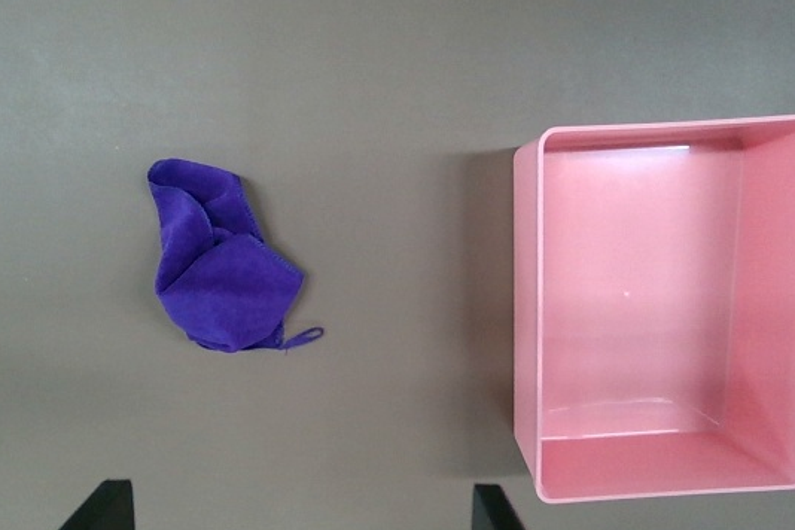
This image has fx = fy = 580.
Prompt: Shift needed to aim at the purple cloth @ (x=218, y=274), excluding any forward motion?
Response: Left by 10.2 cm and up by 2.9 cm

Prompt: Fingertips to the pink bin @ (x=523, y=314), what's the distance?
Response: 41.0 cm

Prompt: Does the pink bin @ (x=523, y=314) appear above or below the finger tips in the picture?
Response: Above

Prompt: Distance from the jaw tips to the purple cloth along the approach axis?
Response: 36.1 cm

